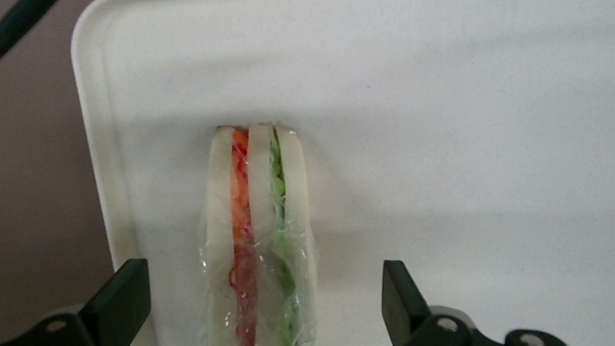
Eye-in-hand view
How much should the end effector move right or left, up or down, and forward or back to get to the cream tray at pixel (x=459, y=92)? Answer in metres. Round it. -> right by 0.10 m, up by 0.07 m, forward by 0.06 m
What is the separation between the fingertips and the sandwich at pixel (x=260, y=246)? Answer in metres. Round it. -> 0.02 m
